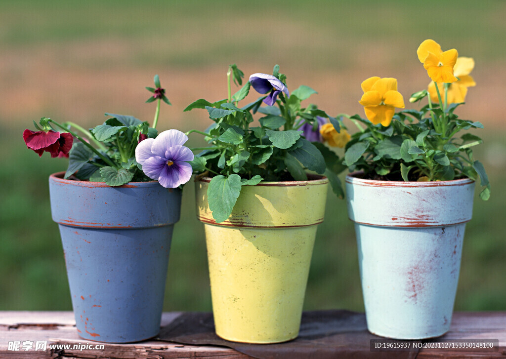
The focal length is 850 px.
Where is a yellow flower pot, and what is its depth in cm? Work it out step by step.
Location: (262, 257)
Edge pixels: (246, 342), (277, 183)
Size in the image = √((277 - 246)² + (342 - 183)²) = 162 px
Real size ≈ 12.3 cm
Distance from the camera = focal length × real size / size in the image = 850 × 12.3 / 162 = 64.5 cm
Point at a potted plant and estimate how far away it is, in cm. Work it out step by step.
Location: (413, 197)
Edge pixels: (402, 339), (425, 41)
Size in the image = √((425 - 402)² + (339 - 41)²) = 299 px
Real size ≈ 23.0 cm
Distance from the camera = focal length × real size / size in the image = 850 × 23.0 / 299 = 65.4 cm
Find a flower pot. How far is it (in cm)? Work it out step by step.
Location: (116, 254)
Edge pixels: (108, 186), (125, 342)
Size in the image = √((125 - 108)² + (342 - 186)²) = 157 px
Real size ≈ 11.9 cm
Distance from the camera = focal length × real size / size in the image = 850 × 11.9 / 157 = 64.4 cm
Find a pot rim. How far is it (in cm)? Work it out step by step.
Location: (286, 183)
Edge pixels: (196, 180), (328, 180)
Size in the image = 328 - 196 = 132 px
Real size ≈ 9.9 cm
Distance from the camera = focal length × real size / size in the image = 850 × 9.9 / 132 = 63.8 cm
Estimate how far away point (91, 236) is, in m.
0.641
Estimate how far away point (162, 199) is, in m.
0.642
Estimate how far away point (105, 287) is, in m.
0.648
